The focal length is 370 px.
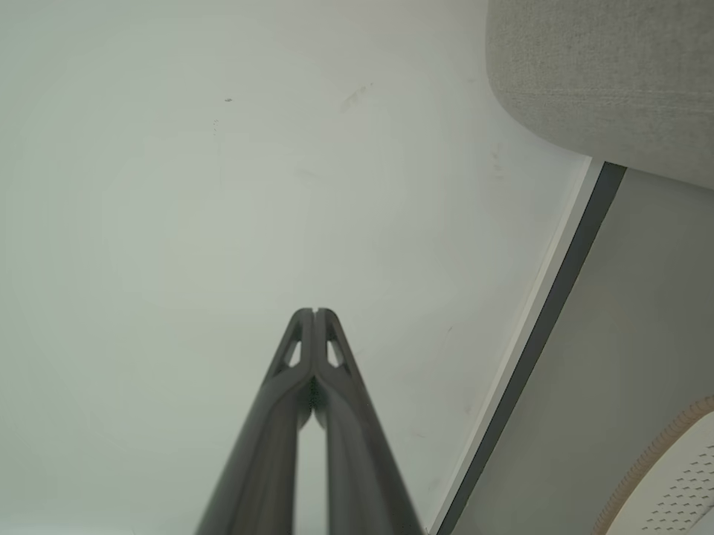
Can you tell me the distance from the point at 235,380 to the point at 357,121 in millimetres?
486

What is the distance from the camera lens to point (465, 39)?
19.14 inches

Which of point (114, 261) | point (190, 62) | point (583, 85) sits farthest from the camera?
point (114, 261)

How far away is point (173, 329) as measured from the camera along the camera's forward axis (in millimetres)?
586

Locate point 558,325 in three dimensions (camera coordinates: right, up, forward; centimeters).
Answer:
(36.9, -10.8, 70.0)

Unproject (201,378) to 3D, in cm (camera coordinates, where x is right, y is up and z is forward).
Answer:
(-29.2, -20.6, 63.3)

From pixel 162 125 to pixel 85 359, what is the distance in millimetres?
435

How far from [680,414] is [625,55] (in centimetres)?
47.5

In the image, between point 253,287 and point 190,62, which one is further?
point 253,287

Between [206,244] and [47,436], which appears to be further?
[47,436]

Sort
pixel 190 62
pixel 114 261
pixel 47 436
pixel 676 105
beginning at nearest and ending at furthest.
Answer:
pixel 676 105 → pixel 190 62 → pixel 114 261 → pixel 47 436

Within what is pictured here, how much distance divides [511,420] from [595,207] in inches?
18.15

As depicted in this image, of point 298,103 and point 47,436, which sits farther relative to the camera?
point 47,436

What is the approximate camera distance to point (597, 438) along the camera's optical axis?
0.578 meters

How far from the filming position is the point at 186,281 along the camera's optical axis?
0.556 m

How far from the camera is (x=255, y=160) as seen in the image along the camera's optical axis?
0.504 metres

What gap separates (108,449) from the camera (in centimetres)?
67.2

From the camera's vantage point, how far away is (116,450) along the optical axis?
0.676 m

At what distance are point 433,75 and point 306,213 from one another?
24.6cm

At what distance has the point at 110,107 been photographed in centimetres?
45.0

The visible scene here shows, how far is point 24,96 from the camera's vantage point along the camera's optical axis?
0.427 metres

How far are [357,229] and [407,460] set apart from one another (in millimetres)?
545

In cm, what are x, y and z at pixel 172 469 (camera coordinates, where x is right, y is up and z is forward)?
(-40.3, -44.1, 71.4)
